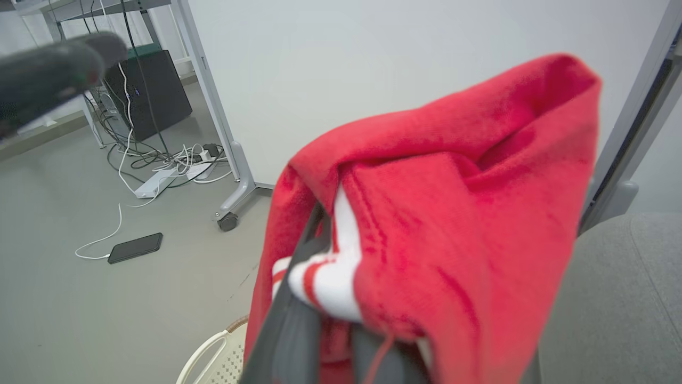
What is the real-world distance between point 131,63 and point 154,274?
1.378 m

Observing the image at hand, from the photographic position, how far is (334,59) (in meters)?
0.593

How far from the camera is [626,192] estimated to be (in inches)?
20.19

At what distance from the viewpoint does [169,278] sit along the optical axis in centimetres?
73.6

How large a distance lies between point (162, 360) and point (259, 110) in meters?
0.661

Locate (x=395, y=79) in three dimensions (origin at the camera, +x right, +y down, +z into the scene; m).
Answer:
(0.125, -0.247, 0.569)

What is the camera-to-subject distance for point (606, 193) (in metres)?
0.536

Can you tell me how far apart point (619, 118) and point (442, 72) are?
1.108 ft

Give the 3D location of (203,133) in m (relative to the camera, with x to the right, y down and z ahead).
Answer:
(-0.865, -0.367, 1.650)

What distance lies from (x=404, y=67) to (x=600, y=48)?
1.098ft

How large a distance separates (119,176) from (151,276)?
2.709ft

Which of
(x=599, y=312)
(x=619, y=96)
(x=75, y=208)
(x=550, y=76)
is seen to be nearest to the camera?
(x=550, y=76)

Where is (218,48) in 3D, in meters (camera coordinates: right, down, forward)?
(-0.323, -0.384, 0.687)

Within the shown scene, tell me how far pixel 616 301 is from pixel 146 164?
5.613ft

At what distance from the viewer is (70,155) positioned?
5.203 feet

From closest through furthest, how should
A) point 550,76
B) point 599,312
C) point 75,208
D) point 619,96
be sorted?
point 550,76, point 599,312, point 619,96, point 75,208

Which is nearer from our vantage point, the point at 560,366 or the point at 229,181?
the point at 560,366

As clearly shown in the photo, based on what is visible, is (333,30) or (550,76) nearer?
(550,76)

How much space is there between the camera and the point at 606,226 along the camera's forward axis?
34.2 cm

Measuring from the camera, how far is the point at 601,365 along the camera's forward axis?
244mm

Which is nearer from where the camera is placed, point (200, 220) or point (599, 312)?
point (599, 312)

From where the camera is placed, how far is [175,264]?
2.549ft

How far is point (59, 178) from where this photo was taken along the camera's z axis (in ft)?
4.381
